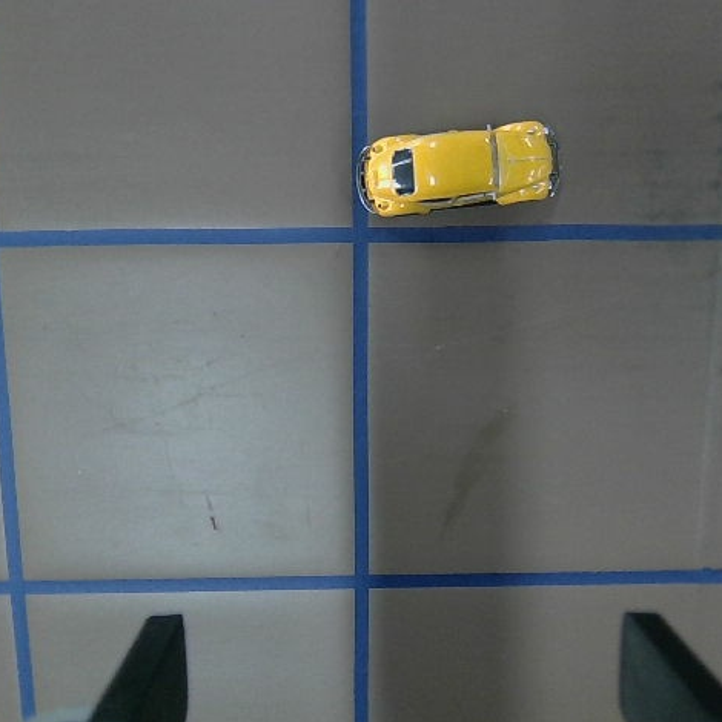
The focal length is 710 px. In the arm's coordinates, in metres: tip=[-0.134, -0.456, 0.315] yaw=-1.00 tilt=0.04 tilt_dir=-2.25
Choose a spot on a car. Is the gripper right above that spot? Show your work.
Car: pixel (407, 175)
Going straight down, the gripper lands at: (364, 386)
Error right in the image ≈ 0.024 m
Error up in the image ≈ 0.134 m
Image right, in the arm's axes = (cos(yaw), sin(yaw)) = (cos(-1.00), sin(-1.00)) = (0.540, -0.841)
Image up, in the arm's axes = (-sin(yaw), cos(yaw)) = (0.841, 0.540)
Move = error right × image right + error up × image up = 0.024 × (0.540, -0.841) + 0.134 × (0.841, 0.540) = (0.126, 0.052) m
Target = tip + move = (-0.134, -0.456) + (0.126, 0.052) = (-0.008, -0.404) m
Distance to move = √(0.126² + 0.052²) = 0.136 m
Lined up (within 0.02 m)? 0.136 ≥ 0.02, so no
